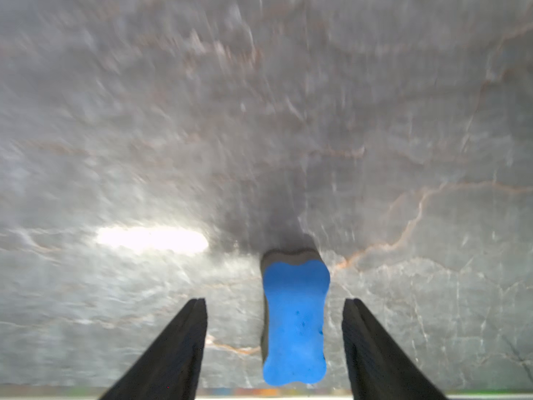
**Question:** How far in front of the tool tip does the loose blue eraser at (293, 322) sit along the gripper's pointing direction, ignoring sideways offset? Round it.
**Answer:** 3 centimeters

**Question:** Lateral shift needed to align the end effector with the loose blue eraser at (293, 322)? Round it.
**Answer:** right 1 centimeter

